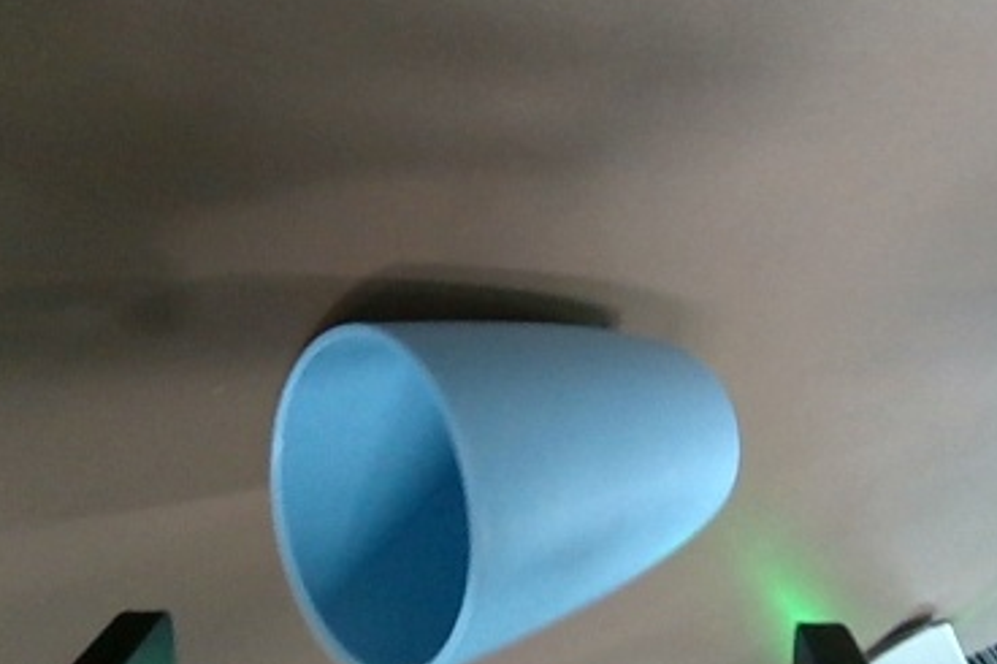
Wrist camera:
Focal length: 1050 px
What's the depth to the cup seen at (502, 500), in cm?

About 19.9 centimetres.

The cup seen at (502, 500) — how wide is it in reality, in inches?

Roughly 4.2 inches.

